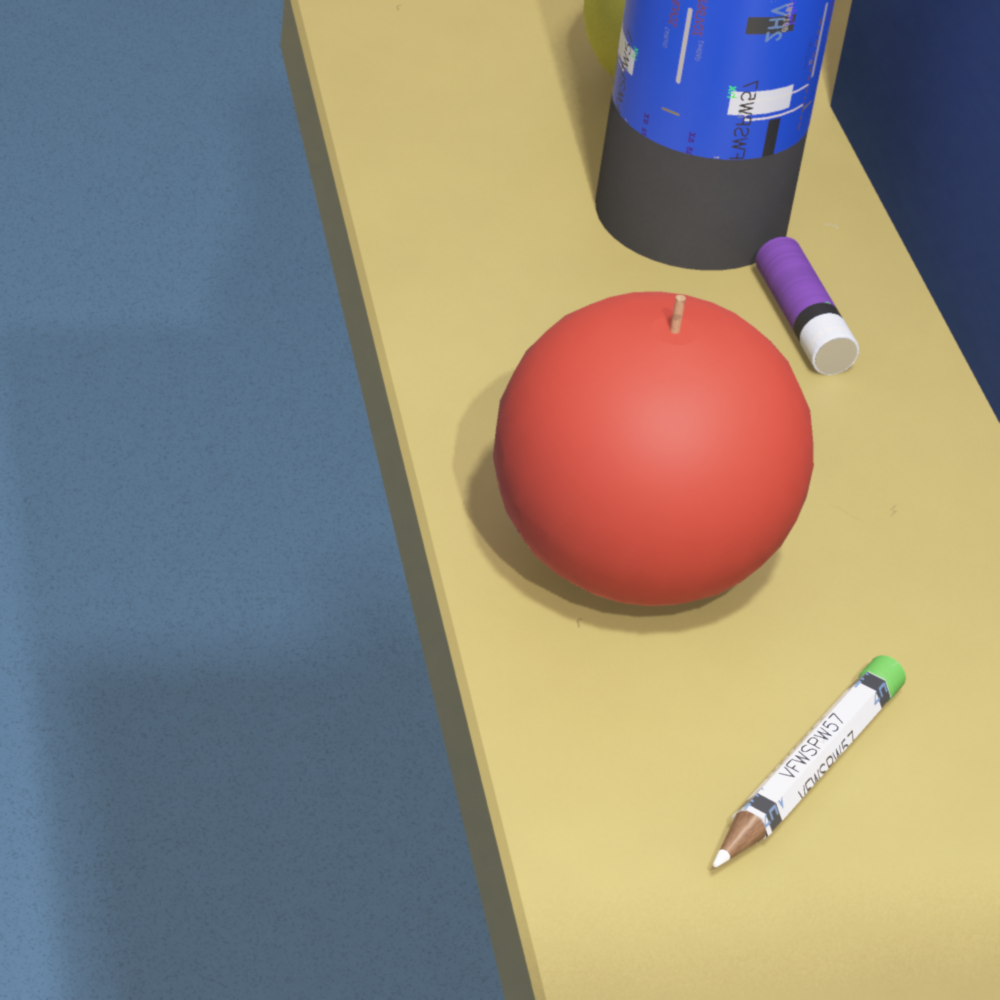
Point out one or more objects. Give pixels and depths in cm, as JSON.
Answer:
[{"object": "pencil", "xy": [812, 756], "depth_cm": 76.1}]

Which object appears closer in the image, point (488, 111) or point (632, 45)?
point (632, 45)

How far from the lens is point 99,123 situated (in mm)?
2517

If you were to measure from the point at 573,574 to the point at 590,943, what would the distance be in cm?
10.9

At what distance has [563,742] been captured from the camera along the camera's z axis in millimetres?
769

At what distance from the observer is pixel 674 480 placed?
76.2 cm

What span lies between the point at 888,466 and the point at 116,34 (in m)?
1.85

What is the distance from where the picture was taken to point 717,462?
0.76 metres

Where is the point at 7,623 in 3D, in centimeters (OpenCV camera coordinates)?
(-32.5, 8.2, 205.0)

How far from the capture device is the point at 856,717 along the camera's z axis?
77.5cm

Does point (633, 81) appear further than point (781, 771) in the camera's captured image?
Yes

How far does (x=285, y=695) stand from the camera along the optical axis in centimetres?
202.6

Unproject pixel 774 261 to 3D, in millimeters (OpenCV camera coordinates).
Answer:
(81, -71, 919)

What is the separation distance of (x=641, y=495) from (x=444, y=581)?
0.07 metres

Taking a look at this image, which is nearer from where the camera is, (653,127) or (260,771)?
(653,127)

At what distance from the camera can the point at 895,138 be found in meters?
0.96

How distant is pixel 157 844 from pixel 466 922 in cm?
19.7

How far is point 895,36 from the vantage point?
95.3cm
